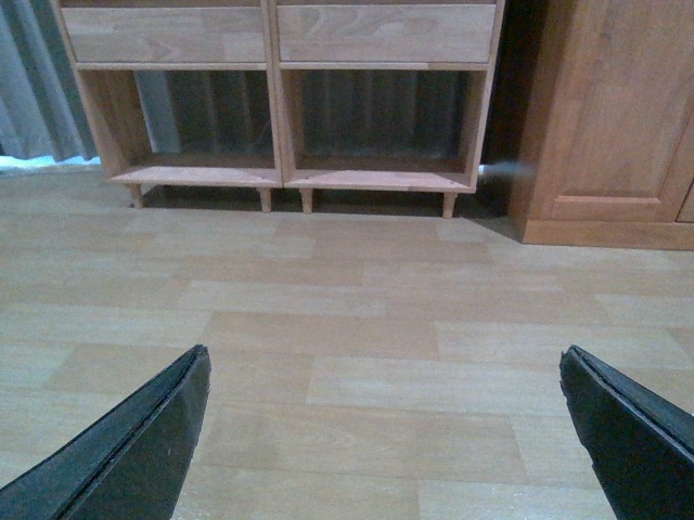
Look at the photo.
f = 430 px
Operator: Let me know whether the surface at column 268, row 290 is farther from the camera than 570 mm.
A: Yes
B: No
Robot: A: Yes
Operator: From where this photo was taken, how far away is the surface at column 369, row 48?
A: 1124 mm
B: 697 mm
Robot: A: 1124 mm
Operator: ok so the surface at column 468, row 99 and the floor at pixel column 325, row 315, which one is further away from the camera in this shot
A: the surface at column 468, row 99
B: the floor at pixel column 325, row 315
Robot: A: the surface at column 468, row 99
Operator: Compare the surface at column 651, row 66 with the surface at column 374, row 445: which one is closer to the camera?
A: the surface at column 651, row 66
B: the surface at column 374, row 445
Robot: B: the surface at column 374, row 445
